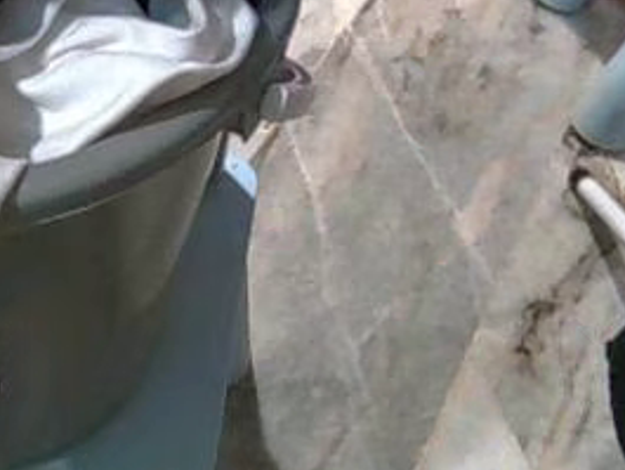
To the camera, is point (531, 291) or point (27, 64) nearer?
point (27, 64)

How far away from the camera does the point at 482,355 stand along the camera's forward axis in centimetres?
92.7

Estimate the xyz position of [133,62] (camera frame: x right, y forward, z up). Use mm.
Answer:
(-54, 282, 51)

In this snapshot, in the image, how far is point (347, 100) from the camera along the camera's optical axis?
1.06 meters

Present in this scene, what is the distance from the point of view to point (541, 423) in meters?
0.90

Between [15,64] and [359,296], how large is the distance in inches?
26.26

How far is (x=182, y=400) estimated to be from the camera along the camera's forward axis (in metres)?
0.56

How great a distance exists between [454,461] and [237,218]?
354mm

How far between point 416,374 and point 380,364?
1.37 inches

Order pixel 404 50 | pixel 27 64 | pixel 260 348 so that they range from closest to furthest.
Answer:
pixel 27 64, pixel 260 348, pixel 404 50

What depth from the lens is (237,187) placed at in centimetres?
66.5

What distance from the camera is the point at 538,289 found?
0.98m

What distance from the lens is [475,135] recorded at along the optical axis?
3.521 ft

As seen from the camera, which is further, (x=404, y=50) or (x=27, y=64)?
(x=404, y=50)

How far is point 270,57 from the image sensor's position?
0.32m

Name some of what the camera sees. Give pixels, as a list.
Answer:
- laundry basket [100,242]

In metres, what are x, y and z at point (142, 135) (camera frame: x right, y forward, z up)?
(-0.051, 0.285, 0.029)

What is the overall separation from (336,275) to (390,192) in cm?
12.0
